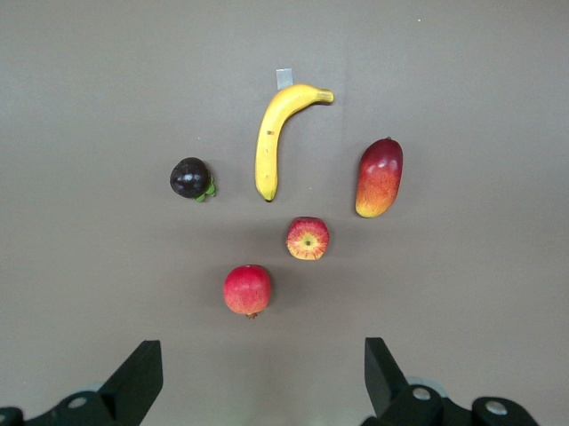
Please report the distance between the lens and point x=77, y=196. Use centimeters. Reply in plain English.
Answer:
The estimated depth of point x=77, y=196 from the camera is 57.2 centimeters.
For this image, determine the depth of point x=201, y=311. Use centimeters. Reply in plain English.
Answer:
From the viewpoint of this photo, point x=201, y=311 is 60.6 centimeters away.
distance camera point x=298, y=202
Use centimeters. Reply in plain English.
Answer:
From the viewpoint of this photo, point x=298, y=202 is 56.3 centimeters away.
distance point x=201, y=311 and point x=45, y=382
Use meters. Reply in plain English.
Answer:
The distance separating point x=201, y=311 and point x=45, y=382 is roughly 0.342 meters.
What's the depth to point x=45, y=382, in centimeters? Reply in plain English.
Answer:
The z-distance from the camera to point x=45, y=382 is 64.6 centimeters.
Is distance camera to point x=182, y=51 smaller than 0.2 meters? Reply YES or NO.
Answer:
NO
